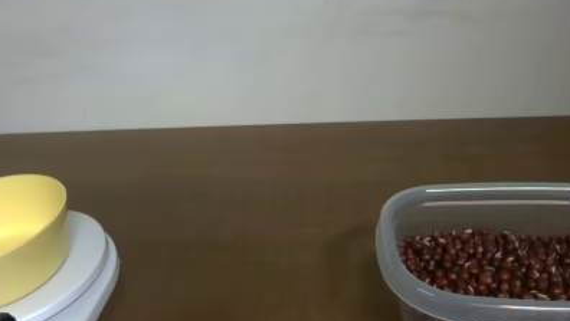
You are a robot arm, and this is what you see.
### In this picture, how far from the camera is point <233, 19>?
57.3 cm

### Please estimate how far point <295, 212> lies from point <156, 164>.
20.1 cm

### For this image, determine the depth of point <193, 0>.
56.7 cm

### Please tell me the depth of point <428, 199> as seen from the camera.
32.4 cm

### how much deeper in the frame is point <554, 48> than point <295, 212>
11.3 cm

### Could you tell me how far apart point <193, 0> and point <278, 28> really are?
10.9 cm

